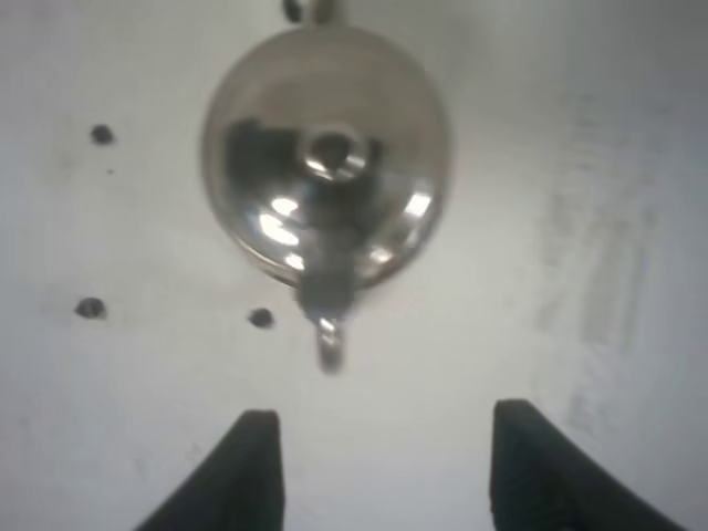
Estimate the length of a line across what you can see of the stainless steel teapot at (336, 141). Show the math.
Physical size: about 10.8 cm
Edges: (255, 261), (400, 49)
Size in pixels = sqrt((400 - 255)^2 + (261 - 49)^2) = 257 px
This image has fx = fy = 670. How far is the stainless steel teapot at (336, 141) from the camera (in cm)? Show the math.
Distance = focal length * physical size / size in pixels = 670 * 10.8 / 257 = 28.2 cm
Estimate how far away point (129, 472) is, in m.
0.292
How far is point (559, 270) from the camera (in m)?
0.294
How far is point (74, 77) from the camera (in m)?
0.282
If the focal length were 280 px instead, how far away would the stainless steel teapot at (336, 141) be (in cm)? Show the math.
Distance = focal length * physical size / size in pixels = 280 * 10.8 / 257 = 11.8 cm
